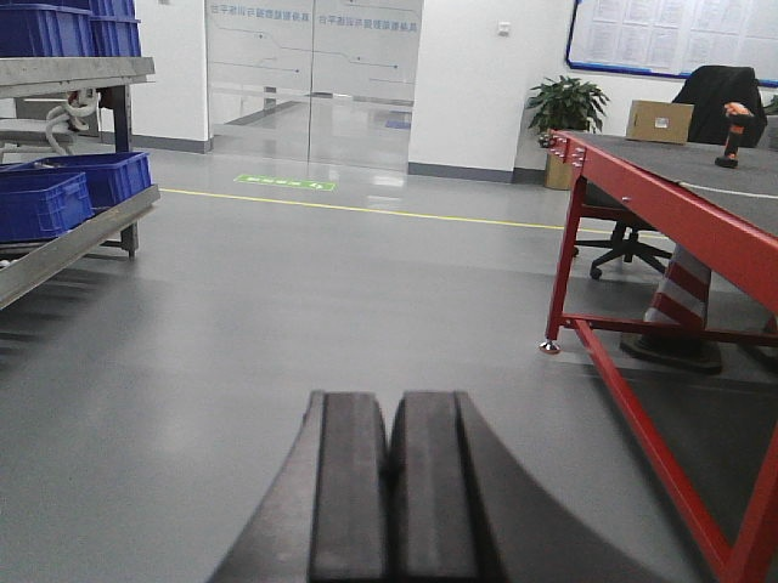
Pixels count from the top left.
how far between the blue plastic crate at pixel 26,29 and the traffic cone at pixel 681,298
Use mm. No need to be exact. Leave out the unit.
2347
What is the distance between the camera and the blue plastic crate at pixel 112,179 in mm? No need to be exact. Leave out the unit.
2332
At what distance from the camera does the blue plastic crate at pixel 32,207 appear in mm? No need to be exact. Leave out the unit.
1927
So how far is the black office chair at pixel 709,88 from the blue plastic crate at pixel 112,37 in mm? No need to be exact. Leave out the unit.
2800
